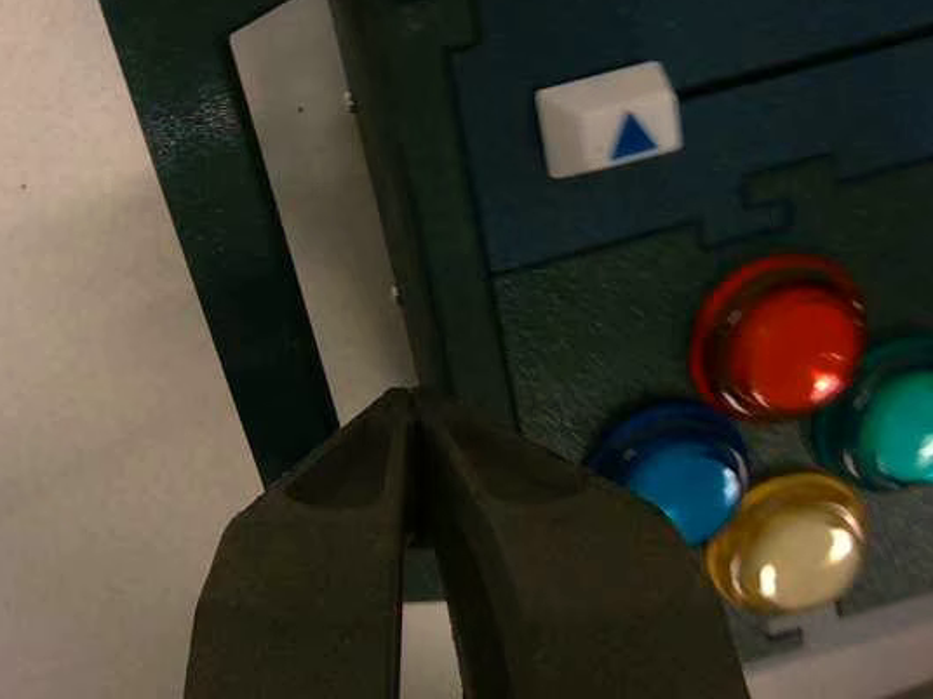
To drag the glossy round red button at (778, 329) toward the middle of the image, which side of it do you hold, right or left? left
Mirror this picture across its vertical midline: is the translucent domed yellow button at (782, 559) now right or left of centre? left
